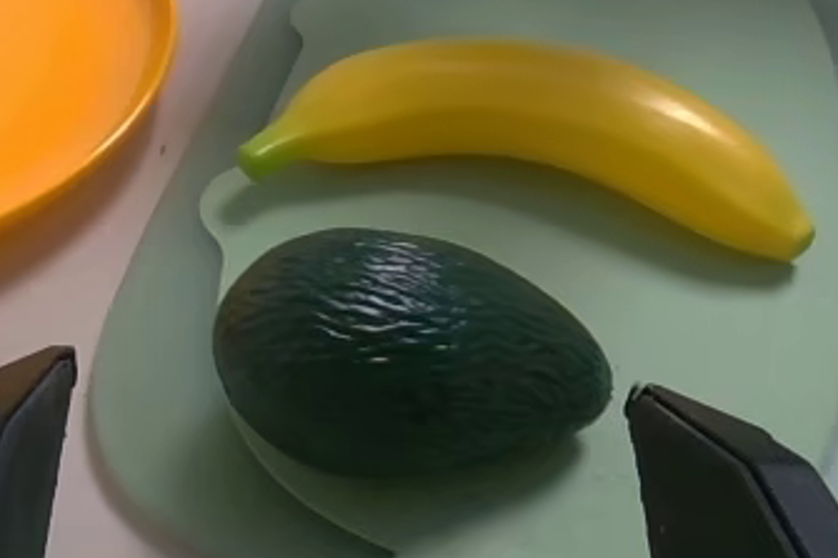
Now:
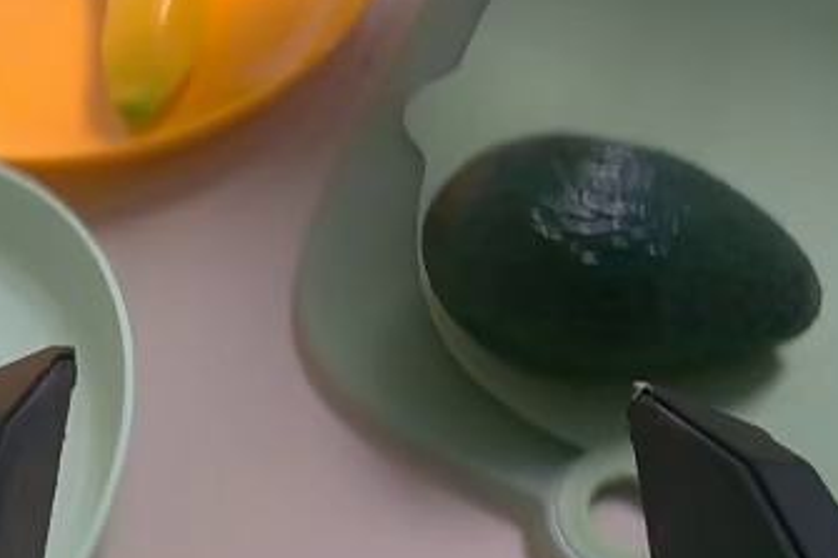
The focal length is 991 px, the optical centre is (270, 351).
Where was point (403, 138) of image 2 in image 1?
[200, 233]
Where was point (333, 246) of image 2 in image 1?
[131, 347]
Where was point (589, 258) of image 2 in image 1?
[380, 357]
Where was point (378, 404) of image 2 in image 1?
[182, 515]
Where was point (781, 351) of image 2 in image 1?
[579, 437]
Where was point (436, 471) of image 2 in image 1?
out of view
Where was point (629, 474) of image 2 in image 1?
out of view
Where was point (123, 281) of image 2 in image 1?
out of view
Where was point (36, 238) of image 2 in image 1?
out of view
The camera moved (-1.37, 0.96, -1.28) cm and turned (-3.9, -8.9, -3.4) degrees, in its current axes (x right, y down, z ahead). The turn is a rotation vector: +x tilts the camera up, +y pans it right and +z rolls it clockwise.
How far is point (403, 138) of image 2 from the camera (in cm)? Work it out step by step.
Match in image 1: (200, 233)
Lens distortion: small
Corrected for the turn = (200, 233) rotated by (3.9, 8.9, 3.4) degrees = (364, 164)
Shift in x = 364 - 403 = -39 px
Pixels from centre = 364 - 270 = 94 px
Depth = (focal length * move right - pixels from centre * move ahead) / shift = (991 * (-1.37) - 94 * (-1.28)) / (-39) = (-1357.67 - (-120.32)) / (-39) = -1237.35 / (-39) = 31.7 cm
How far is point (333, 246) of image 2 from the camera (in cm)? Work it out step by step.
Match in image 1: (131, 347)
Lens distortion: small
Corrected for the turn = (131, 347) rotated by (3.9, 8.9, 3.4) degrees = (288, 276)
Shift in x = 288 - 333 = -45 px
Pixels from centre = 288 - 270 = 18 px
Depth = (focal length * move right - pixels from centre * move ahead) / shift = (991 * (-1.37) - 18 * (-1.28)) / (-45) = (-1357.67 - (-23.04)) / (-45) = -1334.63 / (-45) = 29.7 cm
